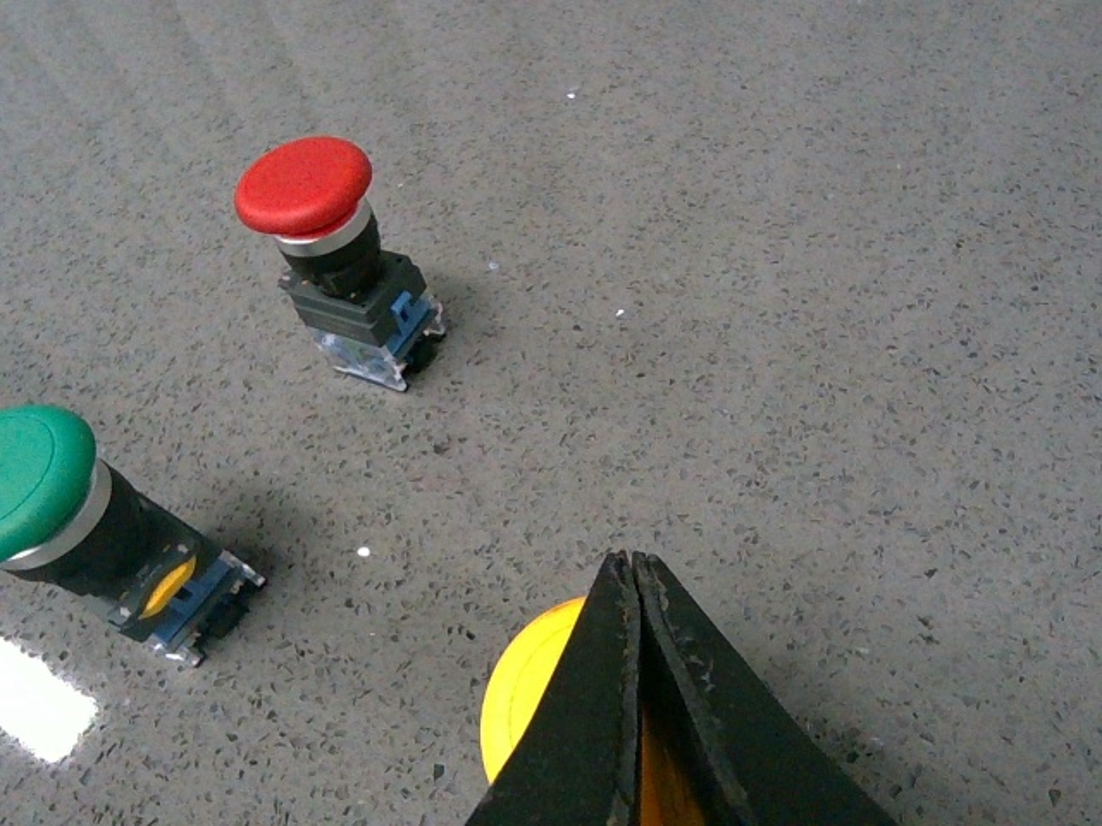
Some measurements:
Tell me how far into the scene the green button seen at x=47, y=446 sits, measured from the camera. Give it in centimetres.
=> 14.7 cm
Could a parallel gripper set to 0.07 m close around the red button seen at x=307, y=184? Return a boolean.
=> true
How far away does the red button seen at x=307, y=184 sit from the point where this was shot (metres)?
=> 0.187 m
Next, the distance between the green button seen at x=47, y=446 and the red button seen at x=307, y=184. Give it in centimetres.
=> 9.1 cm
